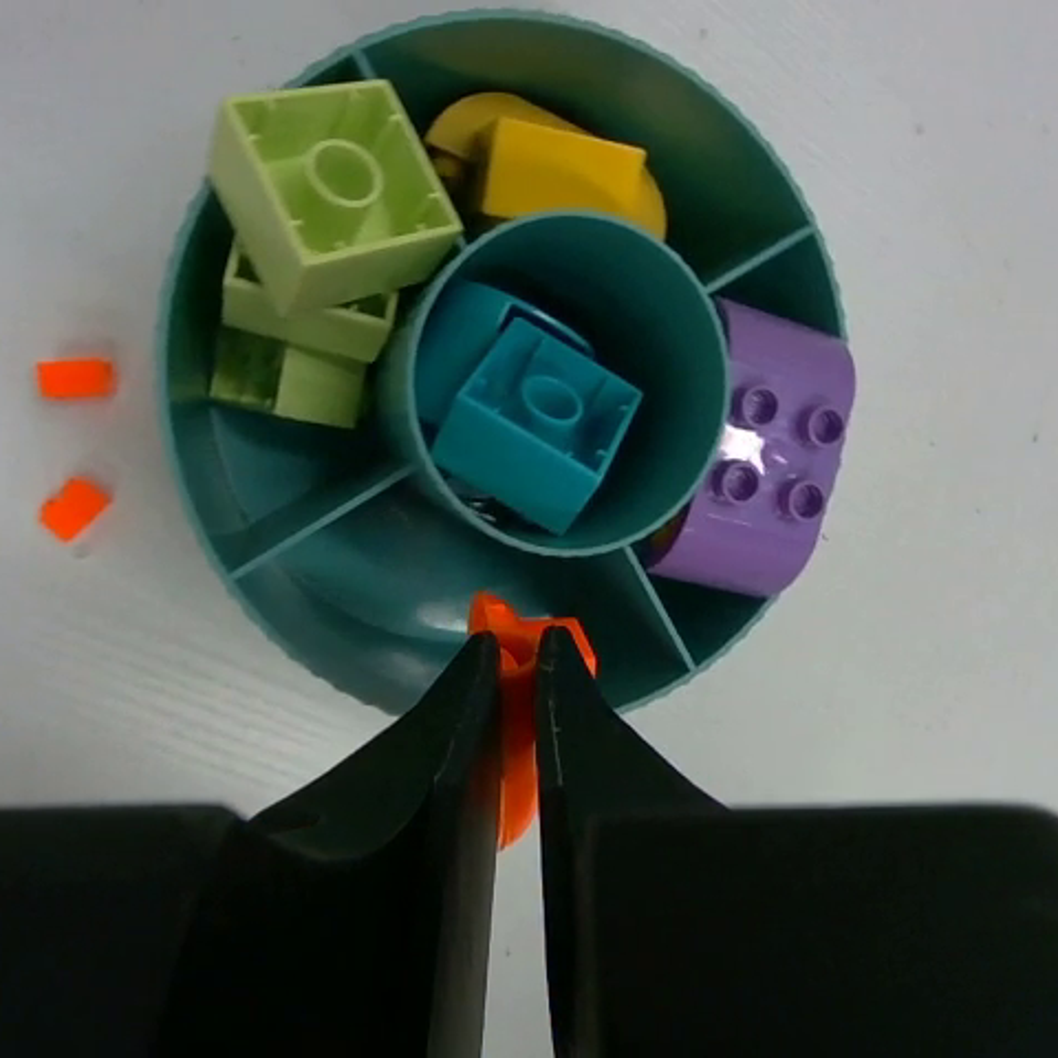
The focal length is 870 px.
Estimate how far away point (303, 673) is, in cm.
26.8
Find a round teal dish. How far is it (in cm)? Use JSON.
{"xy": [360, 567], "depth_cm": 23.5}
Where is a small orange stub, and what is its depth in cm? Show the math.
Location: (80, 501)
Endpoints: (50, 530), (96, 483)
Size in the image = sqrt((96 - 50)^2 + (530 - 483)^2) = 66 px
True size: about 1.8 cm
Distance from the camera = focal length * true size / size in the image = 870 * 1.8 / 66 = 23.7 cm
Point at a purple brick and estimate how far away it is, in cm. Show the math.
Location: (748, 534)
Endpoints: (723, 586), (795, 325)
Size in the image = sqrt((795 - 723)^2 + (586 - 325)^2) = 271 px
True size: about 5.8 cm
Distance from the camera = focal length * true size / size in the image = 870 * 5.8 / 271 = 18.6 cm
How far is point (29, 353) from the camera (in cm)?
23.5
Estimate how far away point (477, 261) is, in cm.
16.4
